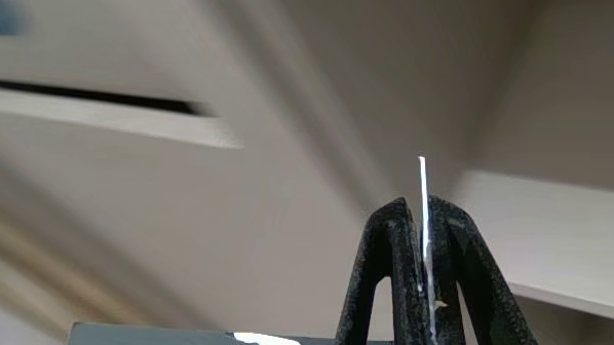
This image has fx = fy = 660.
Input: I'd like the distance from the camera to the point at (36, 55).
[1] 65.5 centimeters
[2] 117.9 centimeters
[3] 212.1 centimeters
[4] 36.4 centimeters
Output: [4] 36.4 centimeters
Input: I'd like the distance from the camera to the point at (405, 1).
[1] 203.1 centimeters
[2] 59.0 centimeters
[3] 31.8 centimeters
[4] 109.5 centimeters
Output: [3] 31.8 centimeters
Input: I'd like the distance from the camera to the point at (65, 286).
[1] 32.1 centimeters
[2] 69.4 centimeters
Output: [2] 69.4 centimeters
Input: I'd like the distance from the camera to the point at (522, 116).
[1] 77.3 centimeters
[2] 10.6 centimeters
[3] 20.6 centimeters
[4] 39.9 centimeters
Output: [4] 39.9 centimeters
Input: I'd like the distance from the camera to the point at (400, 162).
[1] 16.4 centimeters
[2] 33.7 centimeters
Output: [2] 33.7 centimeters
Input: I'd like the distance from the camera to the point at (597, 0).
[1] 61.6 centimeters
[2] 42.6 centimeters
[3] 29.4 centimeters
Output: [2] 42.6 centimeters
